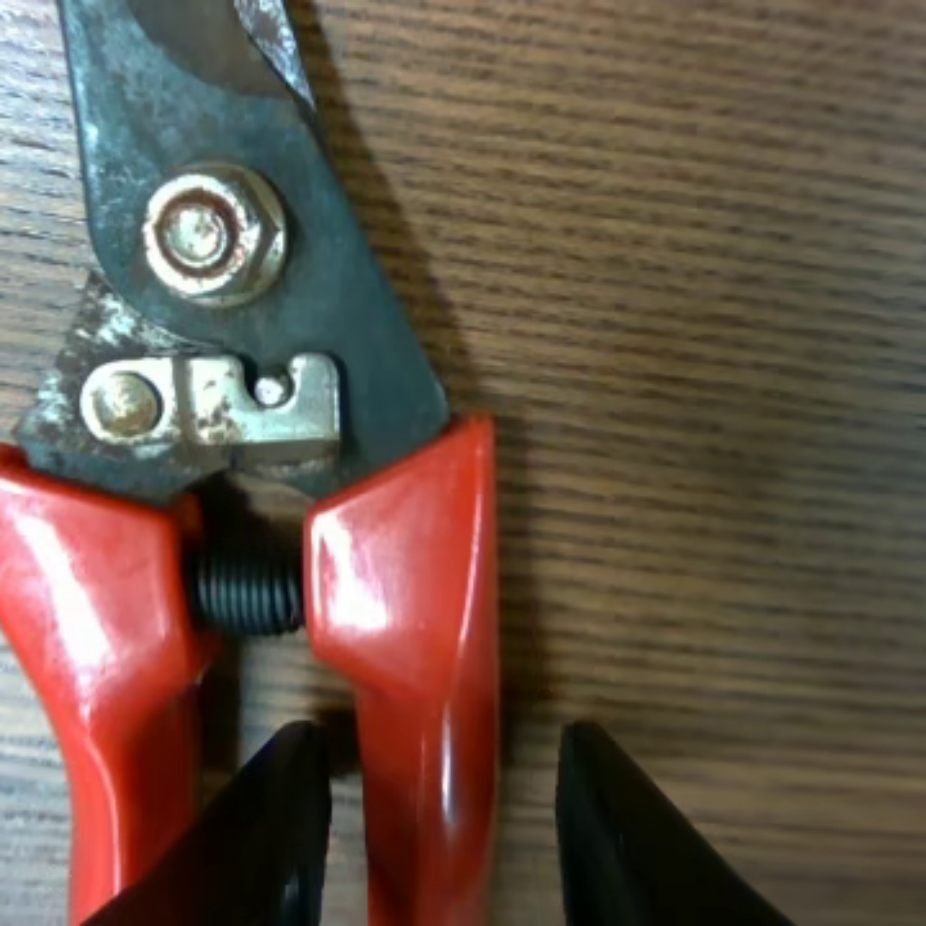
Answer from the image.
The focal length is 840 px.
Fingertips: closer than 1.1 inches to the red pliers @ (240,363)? no
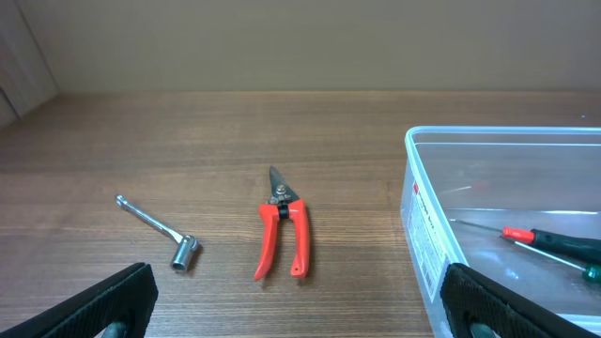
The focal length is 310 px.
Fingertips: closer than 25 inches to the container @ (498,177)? yes
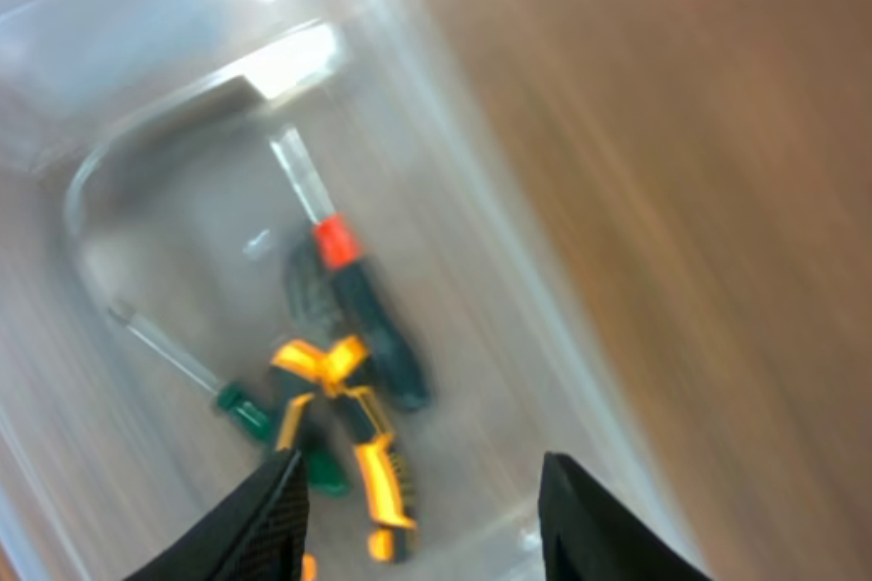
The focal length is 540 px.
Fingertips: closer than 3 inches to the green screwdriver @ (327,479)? no
